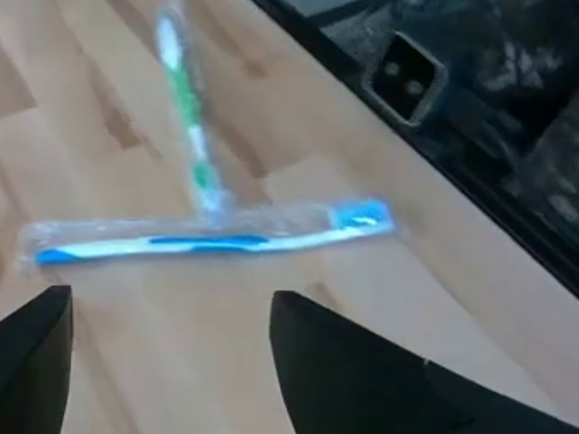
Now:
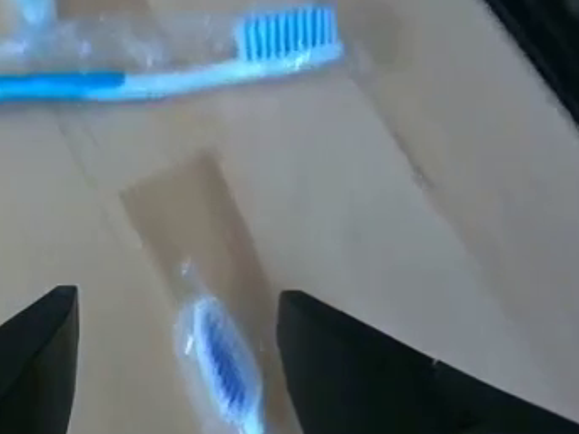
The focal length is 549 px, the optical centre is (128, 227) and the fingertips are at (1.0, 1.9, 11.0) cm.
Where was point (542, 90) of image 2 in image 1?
[531, 260]
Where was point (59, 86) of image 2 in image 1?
[230, 242]
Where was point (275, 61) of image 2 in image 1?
[353, 231]
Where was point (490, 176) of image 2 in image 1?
[506, 305]
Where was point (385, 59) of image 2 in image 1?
[419, 232]
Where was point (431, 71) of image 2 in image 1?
[451, 241]
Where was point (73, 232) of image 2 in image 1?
[246, 329]
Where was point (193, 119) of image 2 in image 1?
[308, 263]
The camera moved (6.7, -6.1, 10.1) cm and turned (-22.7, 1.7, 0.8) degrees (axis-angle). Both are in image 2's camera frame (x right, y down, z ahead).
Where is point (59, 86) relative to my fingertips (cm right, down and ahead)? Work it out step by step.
In image 1: (230, 242)
Lens distortion: small
Without the rotation = (230, 242) rotated by (22.7, -1.7, -0.8) degrees = (218, 14)
Parallax in x = 218 - 59 = 159 px
Pixels from centre = 218 - 128 = 90 px
Depth = (focal length · move right - pixels from centre · move ahead) / parallax = (549 · 6.7 - 90 · 10.1) / 159 = (3678.3 - 909) / 159 = 2769.3 / 159 = 17.4 cm
Right of the camera = (x - centre x) · depth / focal length = (59 - 128) · 17.4 / 549 = -2.2 cm
Down from the camera = (y - centre y) · depth / focal length = (86 - 227) · 17.4 / 549 = -4.5 cm
Offset = (right, down, depth) - fingertips = (-2.2, -4.5, 17.4) - (1.0, 1.9, 11.0) = (-3.2, -6.4, 6.4) cm
Between the fingers? no
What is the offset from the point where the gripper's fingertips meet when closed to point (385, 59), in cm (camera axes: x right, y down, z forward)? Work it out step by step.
In image 1: (419, 232)
Lens distortion: small
Without the rotation = (419, 232) rotated by (22.7, -1.7, -0.8) degrees = (419, 1)
Parallax in y = 1 - 59 = -58 px
Pixels from centre = 1 - 227 = -226 px
Depth = (focal length · move down - pixels from centre · move ahead) / parallax = (549 · (-6.1) - (-226) · 10.1) / (-58) = (-3348.9 - (-2282.6)) / (-58) = -1066.3 / (-58) = 18.4 cm
Right of the camera = (x - centre x) · depth / focal length = (385 - 128) · 18.4 / 549 = 8.6 cm
Down from the camera = (y - centre y) · depth / focal length = (59 - 227) · 18.4 / 549 = -5.6 cm
Offset = (right, down, depth) - fingertips = (8.6, -5.6, 18.4) - (1.0, 1.9, 11.0) = (7.6, -7.5, 7.4) cm
Between the fingers? no
